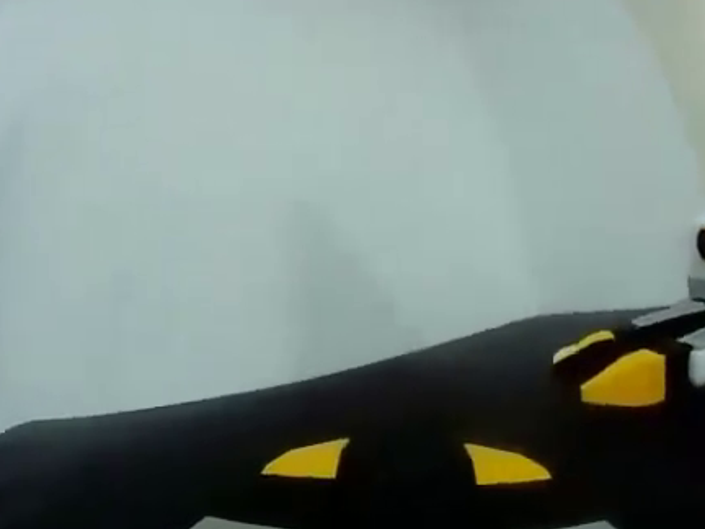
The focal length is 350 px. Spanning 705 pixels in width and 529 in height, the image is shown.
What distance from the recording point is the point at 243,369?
1.765 feet

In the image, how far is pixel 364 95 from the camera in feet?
2.28

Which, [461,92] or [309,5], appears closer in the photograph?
[309,5]

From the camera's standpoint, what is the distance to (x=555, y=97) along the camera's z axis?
0.69 metres

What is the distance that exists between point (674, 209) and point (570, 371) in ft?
1.97

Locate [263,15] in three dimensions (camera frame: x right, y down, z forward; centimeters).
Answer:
(-22.8, -56.7, 62.2)

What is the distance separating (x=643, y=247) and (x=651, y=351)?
0.63 m

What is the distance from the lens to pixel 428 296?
0.69 meters

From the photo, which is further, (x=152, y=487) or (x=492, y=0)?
(x=492, y=0)

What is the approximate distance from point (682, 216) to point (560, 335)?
1.277 feet

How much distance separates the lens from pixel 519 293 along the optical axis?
795mm

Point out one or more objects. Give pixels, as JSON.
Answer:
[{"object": "black desk", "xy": [201, 448]}]

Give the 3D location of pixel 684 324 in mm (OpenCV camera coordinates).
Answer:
(219, 37, 147)

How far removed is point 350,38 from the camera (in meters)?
0.70

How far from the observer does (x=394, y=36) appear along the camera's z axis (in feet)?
2.47

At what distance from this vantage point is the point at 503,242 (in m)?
0.79

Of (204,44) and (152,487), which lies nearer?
(152,487)

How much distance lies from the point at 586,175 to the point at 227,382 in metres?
0.86
